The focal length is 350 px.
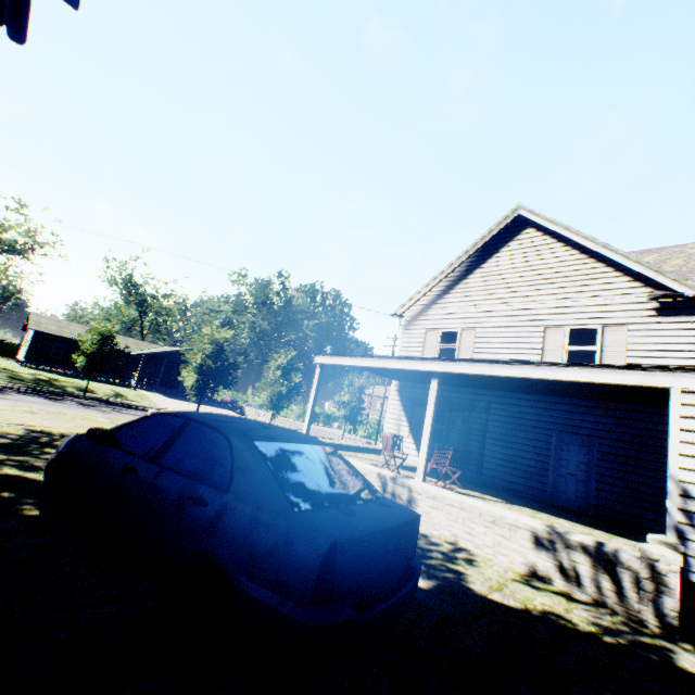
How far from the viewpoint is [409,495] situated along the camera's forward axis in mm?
7539

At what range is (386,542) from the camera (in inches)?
107

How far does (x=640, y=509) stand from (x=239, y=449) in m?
12.0

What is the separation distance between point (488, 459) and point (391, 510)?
442 inches

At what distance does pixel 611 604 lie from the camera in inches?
196

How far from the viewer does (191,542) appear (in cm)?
268

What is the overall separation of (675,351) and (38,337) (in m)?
53.1

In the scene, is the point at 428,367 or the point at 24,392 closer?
the point at 428,367

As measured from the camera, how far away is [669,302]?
1064cm

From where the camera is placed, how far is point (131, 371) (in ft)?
150

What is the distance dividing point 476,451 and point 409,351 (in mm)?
5420

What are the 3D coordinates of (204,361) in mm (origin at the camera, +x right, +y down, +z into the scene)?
(-9644, 917, 23469)

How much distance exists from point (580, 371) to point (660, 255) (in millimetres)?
11395

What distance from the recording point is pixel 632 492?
10016 mm

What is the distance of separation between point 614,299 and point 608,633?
10661 millimetres

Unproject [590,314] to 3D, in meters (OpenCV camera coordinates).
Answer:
(8.38, -1.14, 11.99)

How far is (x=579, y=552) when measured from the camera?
5387mm

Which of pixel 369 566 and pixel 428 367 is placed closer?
pixel 369 566

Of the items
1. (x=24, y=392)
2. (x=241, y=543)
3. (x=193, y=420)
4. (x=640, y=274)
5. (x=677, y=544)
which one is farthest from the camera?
(x=24, y=392)

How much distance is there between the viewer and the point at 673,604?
4570 millimetres

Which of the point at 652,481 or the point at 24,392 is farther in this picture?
the point at 24,392

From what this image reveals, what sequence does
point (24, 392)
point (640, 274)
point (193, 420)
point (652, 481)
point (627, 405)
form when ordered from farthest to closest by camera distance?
point (24, 392)
point (640, 274)
point (627, 405)
point (652, 481)
point (193, 420)

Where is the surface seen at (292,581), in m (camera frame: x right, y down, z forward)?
(-0.35, 1.49, 2.21)
